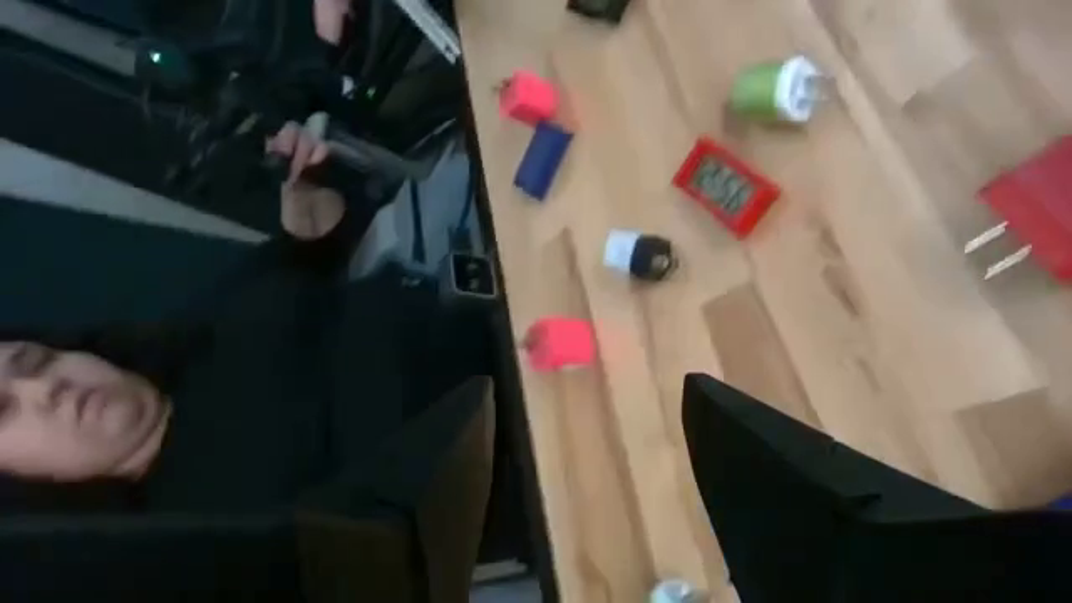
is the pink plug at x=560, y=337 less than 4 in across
Yes
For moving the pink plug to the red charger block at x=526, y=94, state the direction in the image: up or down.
up
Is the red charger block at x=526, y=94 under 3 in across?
Yes
